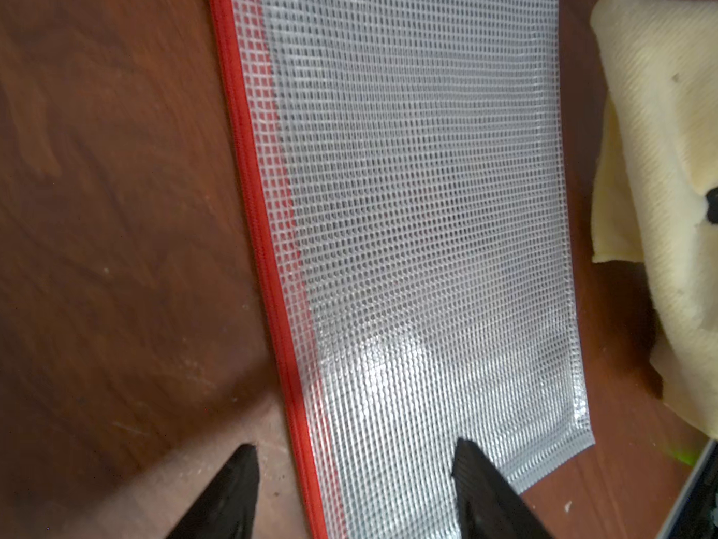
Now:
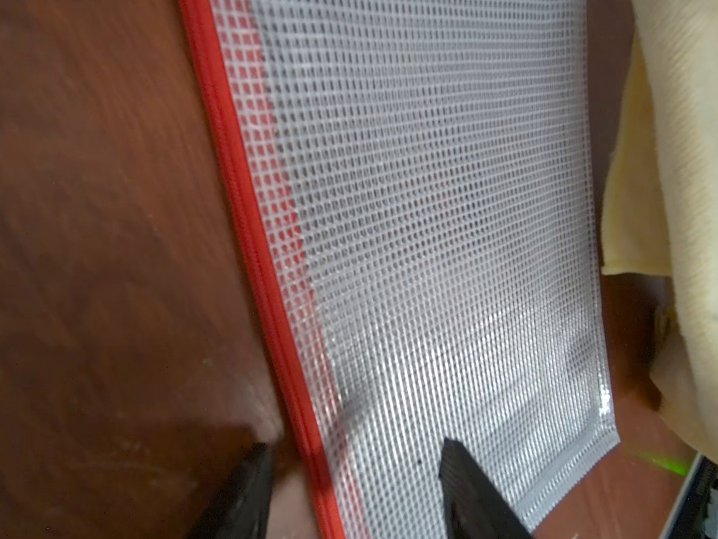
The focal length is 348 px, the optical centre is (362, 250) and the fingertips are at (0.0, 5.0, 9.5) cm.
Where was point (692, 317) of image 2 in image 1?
[660, 292]
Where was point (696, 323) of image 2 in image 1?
[664, 297]
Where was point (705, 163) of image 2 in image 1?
[659, 163]
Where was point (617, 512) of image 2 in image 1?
[614, 488]
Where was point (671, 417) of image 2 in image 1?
[671, 400]
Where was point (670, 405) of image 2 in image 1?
[669, 387]
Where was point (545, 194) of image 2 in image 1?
[520, 201]
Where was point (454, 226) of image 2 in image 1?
[431, 219]
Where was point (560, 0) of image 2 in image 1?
[533, 38]
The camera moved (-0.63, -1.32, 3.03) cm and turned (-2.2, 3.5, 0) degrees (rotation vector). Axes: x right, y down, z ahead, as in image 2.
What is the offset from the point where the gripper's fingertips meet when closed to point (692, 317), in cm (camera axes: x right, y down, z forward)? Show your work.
Same point in image 1: (660, 292)
Lens distortion: small
With the camera's turn undone = (660, 292) rotated by (2.2, -3.5, 0) degrees = (624, 277)
Disparity in x = 624 - 692 = -68 px
Pixels from centre = 624 - 362 = 262 px
Depth = (focal length · move right - pixels from centre · move ahead) / disparity = (348 · (-0.63) - 262 · 3.03) / (-68) = (-219.24 - 793.86) / (-68) = -1013.1 / (-68) = 14.9 cm
Right of the camera ≈ 14.2 cm
Down from the camera ≈ 2.7 cm
From the fingertips = (right, down, depth) - fingertips = (14.2, 2.7, 14.9) - (0.0, 5.0, 9.5) = (14.2, -2.3, 5.4) cm
Between the fingers? no
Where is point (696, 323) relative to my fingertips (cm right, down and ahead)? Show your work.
Same point in image 1: (664, 297)
Lens distortion: small
With the camera's turn undone = (664, 297) rotated by (2.2, -3.5, 0) degrees = (627, 282)
Disparity in x = 627 - 696 = -69 px
Pixels from centre = 627 - 362 = 265 px
Depth = (focal length · move right - pixels from centre · move ahead) / disparity = (348 · (-0.63) - 265 · 3.03) / (-69) = (-219.24 - 802.95) / (-69) = -1022.19 / (-69) = 14.8 cm
Right of the camera ≈ 14.3 cm
Down from the camera ≈ 2.9 cm
From the fingertips = (right, down, depth) - fingertips = (14.3, 2.9, 14.8) - (0.0, 5.0, 9.5) = (14.3, -2.1, 5.3) cm
Between the fingers? no
